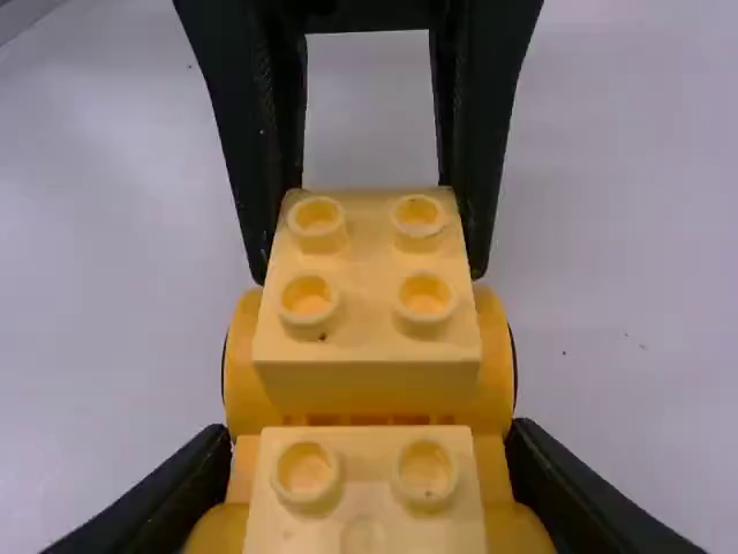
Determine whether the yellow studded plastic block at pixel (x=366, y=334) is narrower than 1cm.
No
